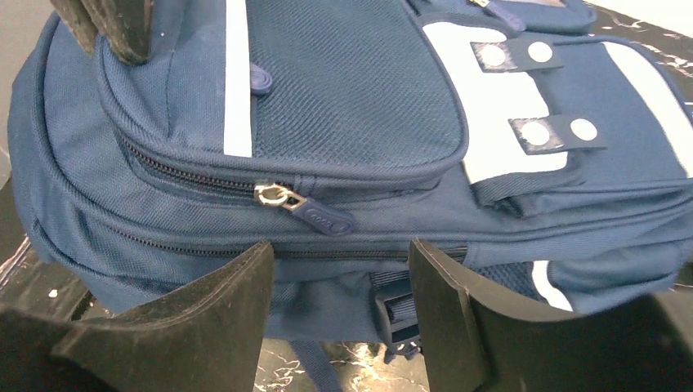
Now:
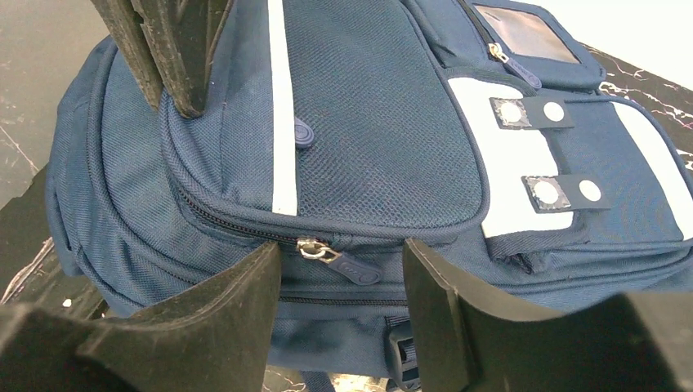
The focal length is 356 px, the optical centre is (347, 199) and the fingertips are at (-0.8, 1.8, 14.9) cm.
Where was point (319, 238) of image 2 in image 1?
[279, 181]
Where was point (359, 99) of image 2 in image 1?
[325, 46]
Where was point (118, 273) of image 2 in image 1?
[76, 243]
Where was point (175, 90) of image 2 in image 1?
[107, 29]
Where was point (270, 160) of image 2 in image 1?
[221, 102]
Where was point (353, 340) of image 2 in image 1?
[333, 303]
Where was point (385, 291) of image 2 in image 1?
[360, 241]
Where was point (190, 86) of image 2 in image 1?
[125, 25]
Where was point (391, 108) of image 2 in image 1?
[359, 53]
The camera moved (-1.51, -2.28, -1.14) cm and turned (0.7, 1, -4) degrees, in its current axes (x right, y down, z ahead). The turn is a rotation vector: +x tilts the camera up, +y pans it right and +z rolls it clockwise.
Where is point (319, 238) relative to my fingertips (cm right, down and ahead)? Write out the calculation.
Same point in image 1: (279, 181)
Lens distortion: small
Without the rotation = (279, 181) rotated by (-0.7, -1, 4) degrees = (274, 180)
Disparity in y = 180 - 238 = -58 px
Pixels from centre = 180 - 199 = -19 px
Depth = (focal length · move down - pixels from centre · move ahead) / disparity = (356 · (-2.28) - (-19) · (-1.14)) / (-58) = (-811.68 - 21.66) / (-58) = -833.34 / (-58) = 14.4 cm
Right of the camera = (x - centre x) · depth / focal length = (319 - 347) · 14.4 / 356 = -1.1 cm
Down from the camera = (y - centre y) · depth / focal length = (238 - 199) · 14.4 / 356 = 1.6 cm
Offset = (right, down, depth) - fingertips = (-1.1, 1.6, 14.4) - (-0.8, 1.8, 14.9) = (-0.3, -0.2, -0.5) cm
Between the fingers? yes
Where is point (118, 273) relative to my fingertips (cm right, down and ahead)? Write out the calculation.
Same point in image 1: (76, 243)
Lens distortion: small
Without the rotation = (76, 243) rotated by (-0.7, -1, 4) degrees = (63, 229)
Disparity in x = 63 - 118 = -55 px
Pixels from centre = 63 - 347 = -284 px
Depth = (focal length · move right - pixels from centre · move ahead) / disparity = (356 · (-1.51) - (-284) · (-1.14)) / (-55) = (-537.56 - 323.76) / (-55) = -861.32 / (-55) = 15.7 cm
Right of the camera = (x - centre x) · depth / focal length = (118 - 347) · 15.7 / 356 = -10.1 cm
Down from the camera = (y - centre y) · depth / focal length = (273 - 199) · 15.7 / 356 = 3.3 cm
Offset = (right, down, depth) - fingertips = (-10.1, 3.3, 15.7) - (-0.8, 1.8, 14.9) = (-9.3, 1.5, 0.8) cm
Between the fingers? no
